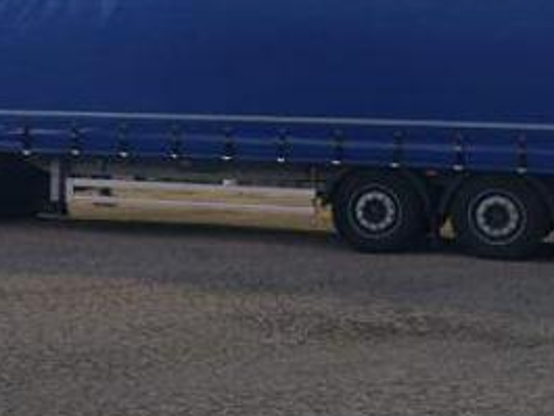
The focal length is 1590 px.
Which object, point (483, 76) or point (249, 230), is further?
point (249, 230)

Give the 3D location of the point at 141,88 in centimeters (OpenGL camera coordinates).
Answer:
(-152, 133, -1765)

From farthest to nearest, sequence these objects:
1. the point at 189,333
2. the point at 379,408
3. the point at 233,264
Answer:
the point at 233,264 → the point at 189,333 → the point at 379,408

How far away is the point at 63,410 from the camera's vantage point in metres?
8.35

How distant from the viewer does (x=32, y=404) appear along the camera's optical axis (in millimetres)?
8471

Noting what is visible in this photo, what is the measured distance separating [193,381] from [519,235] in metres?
7.52

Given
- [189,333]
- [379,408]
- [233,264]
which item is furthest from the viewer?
[233,264]

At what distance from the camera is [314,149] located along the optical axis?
16764 millimetres

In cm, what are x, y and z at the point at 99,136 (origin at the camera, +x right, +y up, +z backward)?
(-201, 80, -1791)

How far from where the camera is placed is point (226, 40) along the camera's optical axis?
670 inches

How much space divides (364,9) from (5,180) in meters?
5.72

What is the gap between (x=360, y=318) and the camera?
1202 cm

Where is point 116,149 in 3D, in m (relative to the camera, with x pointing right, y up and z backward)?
(-1.81, 0.66, -17.85)

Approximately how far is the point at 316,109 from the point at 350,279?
8.74 feet

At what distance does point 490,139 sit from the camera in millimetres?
16057

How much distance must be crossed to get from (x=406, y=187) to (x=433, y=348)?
6004mm

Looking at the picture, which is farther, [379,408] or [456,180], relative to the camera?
[456,180]

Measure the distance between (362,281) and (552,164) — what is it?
255 cm

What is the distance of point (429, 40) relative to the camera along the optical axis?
1614cm

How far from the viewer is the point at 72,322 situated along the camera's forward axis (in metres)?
11.3

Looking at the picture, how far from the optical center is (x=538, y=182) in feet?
52.9

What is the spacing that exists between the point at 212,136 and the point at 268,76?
0.97 m

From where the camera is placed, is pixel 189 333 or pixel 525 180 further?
pixel 525 180
